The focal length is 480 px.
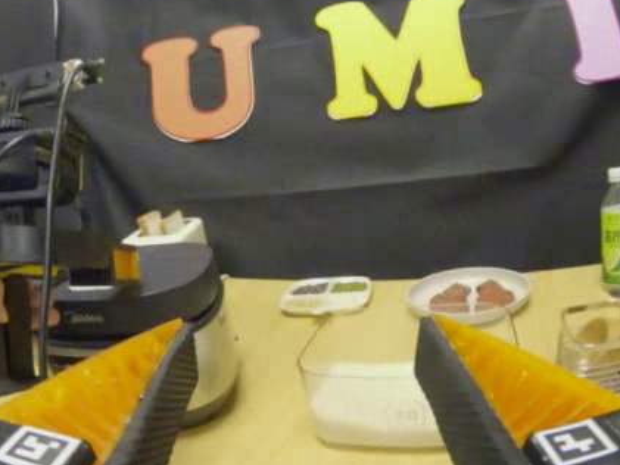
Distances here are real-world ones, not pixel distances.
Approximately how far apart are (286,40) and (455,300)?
2.570 feet

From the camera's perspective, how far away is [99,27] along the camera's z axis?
116.2 centimetres

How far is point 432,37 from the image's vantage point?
0.969m

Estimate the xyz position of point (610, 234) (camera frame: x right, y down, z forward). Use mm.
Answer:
(472, 29, 641)

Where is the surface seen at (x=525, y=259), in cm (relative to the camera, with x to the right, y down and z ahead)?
(48.6, 8.9, 100.1)

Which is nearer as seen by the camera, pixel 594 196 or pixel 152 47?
pixel 594 196

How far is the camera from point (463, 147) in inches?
39.32

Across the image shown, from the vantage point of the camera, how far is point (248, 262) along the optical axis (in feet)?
3.893

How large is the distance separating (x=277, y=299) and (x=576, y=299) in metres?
0.546

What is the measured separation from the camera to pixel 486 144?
980 mm

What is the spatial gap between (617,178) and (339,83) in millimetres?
676

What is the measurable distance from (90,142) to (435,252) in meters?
0.986

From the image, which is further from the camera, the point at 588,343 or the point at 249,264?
the point at 249,264

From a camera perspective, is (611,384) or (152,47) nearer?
(611,384)

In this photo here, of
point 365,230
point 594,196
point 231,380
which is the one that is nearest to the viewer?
point 231,380

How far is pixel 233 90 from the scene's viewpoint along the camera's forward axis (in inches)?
43.66

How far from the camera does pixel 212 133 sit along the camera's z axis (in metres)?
1.147

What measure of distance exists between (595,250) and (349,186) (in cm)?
60.5

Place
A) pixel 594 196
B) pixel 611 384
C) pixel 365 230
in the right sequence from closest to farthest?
pixel 611 384, pixel 594 196, pixel 365 230

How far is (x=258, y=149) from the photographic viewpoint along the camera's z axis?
1.130 meters

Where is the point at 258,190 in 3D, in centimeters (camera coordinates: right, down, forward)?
(-12.6, -11.5, 114.8)

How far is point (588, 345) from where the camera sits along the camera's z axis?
410mm

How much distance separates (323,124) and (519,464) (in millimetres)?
1059
